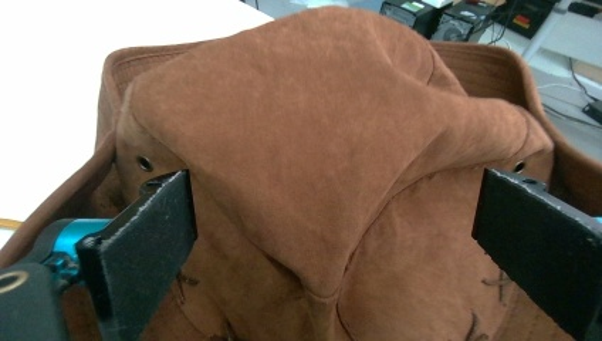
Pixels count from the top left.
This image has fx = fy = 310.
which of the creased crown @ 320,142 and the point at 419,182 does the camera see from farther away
the point at 419,182
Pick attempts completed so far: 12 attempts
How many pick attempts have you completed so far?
12 attempts
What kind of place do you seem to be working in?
It looks like an indoor workspace with a white surface, dark equipment and loose cables in the background.
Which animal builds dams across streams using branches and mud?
The beaver
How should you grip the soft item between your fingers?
Gently, without crushing it
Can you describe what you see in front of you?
A brown, suede-like hat with a creased crown, small metal eyelets and a curled brim fills most of the view. Two black gripper pads with teal parts behind them reach in from the left and right. A plain white surface shows at the upper left, with dark equipment and cables in the background at the upper right.
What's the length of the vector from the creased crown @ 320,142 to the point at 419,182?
2.5 inches
